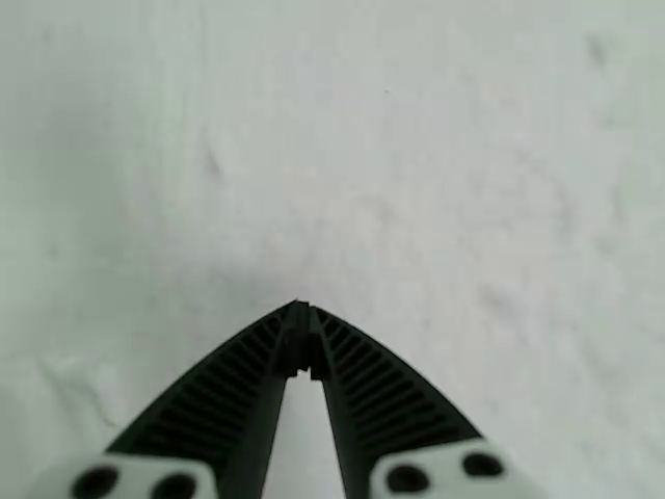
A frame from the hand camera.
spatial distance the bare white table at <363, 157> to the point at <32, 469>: 15.8 centimeters
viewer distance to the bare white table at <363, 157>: 15.8 centimeters
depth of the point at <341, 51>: 16.4 centimeters
